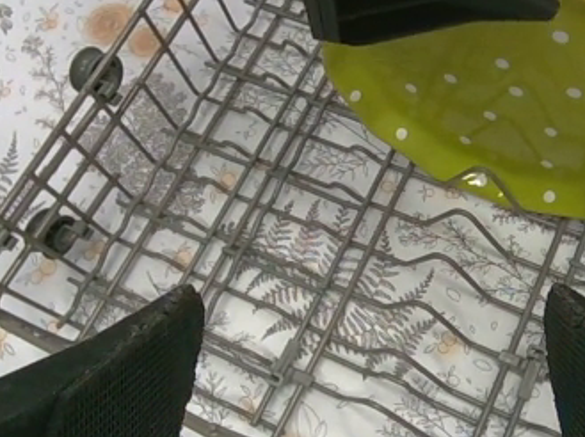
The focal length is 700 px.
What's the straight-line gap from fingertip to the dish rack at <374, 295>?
about 27.5 cm

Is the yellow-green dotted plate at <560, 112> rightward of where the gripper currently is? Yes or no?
yes

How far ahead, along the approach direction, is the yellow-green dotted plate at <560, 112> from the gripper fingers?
about 17.9 cm

